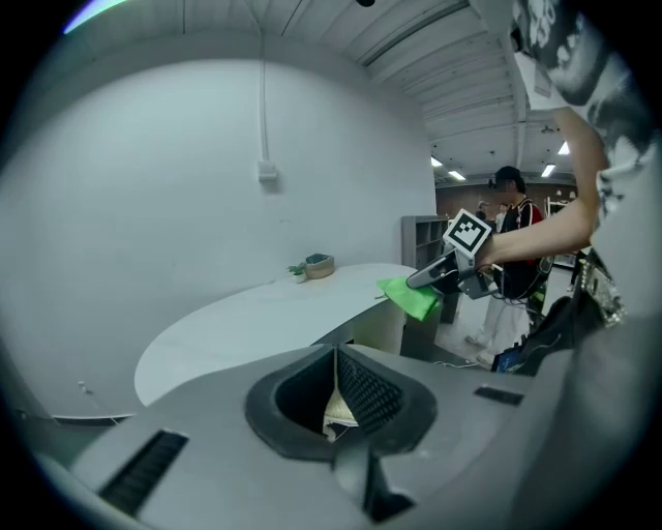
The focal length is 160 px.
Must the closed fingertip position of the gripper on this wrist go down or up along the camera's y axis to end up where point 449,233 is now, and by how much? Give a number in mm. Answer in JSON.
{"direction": "up", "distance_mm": 110}

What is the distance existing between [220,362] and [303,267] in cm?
54.3

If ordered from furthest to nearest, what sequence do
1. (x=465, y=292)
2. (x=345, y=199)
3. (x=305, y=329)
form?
(x=345, y=199)
(x=305, y=329)
(x=465, y=292)

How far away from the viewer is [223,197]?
62.8 centimetres

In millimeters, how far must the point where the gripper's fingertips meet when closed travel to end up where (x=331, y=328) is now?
316

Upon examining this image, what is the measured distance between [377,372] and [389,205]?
1.389m

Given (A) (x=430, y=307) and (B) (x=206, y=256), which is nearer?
(A) (x=430, y=307)

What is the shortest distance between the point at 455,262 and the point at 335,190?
87.2cm

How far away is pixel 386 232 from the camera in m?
1.269

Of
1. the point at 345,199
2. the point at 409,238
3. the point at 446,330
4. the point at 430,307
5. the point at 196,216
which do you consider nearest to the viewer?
the point at 430,307

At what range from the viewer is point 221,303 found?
0.606 meters

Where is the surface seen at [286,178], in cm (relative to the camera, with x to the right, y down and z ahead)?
(-25.7, -47.5, 77.6)

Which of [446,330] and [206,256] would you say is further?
[446,330]

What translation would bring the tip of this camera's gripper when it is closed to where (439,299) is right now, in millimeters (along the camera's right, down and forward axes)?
(227, 24, 192)

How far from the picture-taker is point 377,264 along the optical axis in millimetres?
938

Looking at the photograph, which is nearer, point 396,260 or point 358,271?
point 358,271

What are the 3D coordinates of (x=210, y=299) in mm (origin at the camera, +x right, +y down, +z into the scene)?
(-612, 176, 653)

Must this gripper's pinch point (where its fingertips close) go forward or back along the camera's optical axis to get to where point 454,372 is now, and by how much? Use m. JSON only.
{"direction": "back", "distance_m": 0.055}

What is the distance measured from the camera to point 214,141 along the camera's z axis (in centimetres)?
54.0

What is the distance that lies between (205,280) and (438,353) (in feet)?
5.421

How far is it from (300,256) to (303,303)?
1.286 ft

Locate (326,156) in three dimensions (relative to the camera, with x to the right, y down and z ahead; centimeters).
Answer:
(-4.1, -68.9, 87.7)

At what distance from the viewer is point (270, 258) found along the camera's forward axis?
80.1cm

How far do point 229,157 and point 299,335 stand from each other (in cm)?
86.5

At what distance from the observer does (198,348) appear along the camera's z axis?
1.091 ft

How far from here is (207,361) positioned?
0.947 feet

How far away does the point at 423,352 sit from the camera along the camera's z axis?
1.090m
